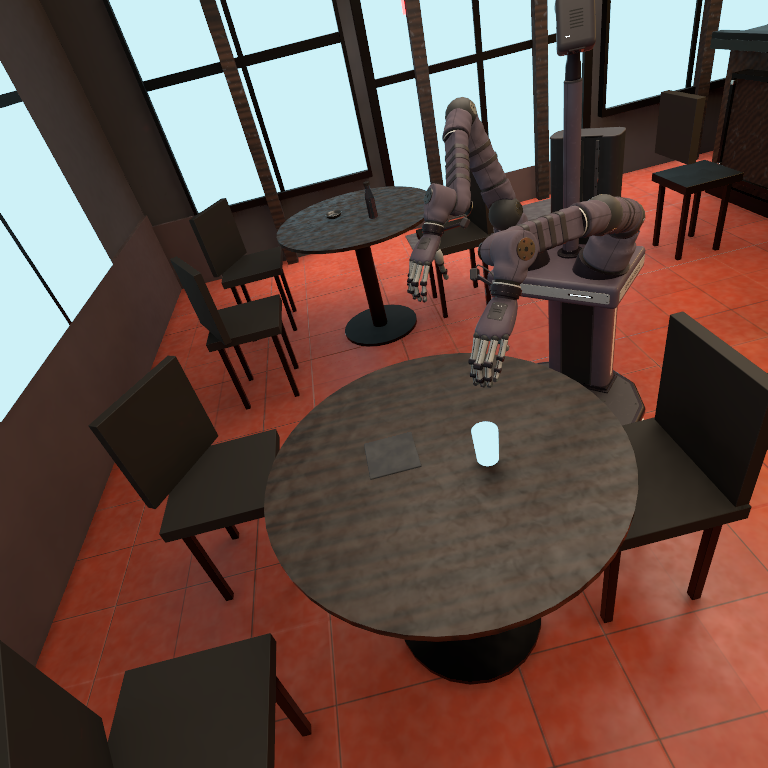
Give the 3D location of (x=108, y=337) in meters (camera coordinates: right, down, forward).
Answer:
(-1.715, -0.290, 3.215)

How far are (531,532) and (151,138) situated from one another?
4316 millimetres

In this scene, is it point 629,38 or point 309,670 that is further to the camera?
point 629,38

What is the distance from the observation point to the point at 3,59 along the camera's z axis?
2908 millimetres

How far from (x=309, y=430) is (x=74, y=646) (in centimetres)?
141.5

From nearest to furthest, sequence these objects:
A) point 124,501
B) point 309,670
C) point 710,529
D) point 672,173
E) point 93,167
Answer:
point 710,529, point 309,670, point 124,501, point 672,173, point 93,167

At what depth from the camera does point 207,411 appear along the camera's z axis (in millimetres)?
3138

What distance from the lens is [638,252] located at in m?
1.743

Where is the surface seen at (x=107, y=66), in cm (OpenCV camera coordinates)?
(-203.0, -233.1, 379.1)

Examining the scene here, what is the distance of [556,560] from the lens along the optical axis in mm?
1076

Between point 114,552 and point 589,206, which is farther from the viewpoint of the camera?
point 114,552

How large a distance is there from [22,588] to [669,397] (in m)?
2.462

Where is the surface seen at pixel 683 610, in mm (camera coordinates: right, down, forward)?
(978, 740, 1687)

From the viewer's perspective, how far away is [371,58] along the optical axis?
3.980 meters

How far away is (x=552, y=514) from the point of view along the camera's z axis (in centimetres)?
116.6

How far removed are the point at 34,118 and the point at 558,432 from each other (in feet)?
11.505

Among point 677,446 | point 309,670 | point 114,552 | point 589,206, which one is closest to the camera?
point 589,206

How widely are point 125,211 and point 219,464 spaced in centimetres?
301.4

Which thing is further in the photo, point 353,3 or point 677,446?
point 353,3

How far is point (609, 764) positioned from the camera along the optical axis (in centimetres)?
141.2

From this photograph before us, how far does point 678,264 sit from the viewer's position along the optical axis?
338.3 cm

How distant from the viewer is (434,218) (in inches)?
57.68

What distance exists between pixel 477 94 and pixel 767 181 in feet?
7.259
